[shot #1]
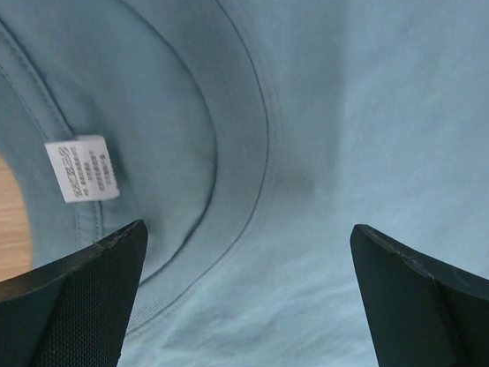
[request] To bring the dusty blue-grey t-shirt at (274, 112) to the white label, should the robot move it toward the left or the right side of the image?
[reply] left
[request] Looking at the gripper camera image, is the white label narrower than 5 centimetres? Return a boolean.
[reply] true
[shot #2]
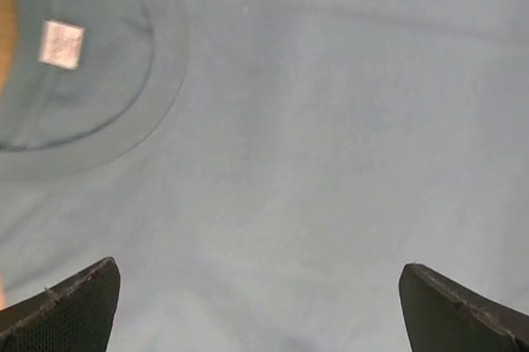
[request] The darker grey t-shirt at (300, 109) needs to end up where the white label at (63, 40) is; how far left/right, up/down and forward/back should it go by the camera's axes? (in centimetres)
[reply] 15.2 centimetres to the left, 3.5 centimetres up, 4.3 centimetres back
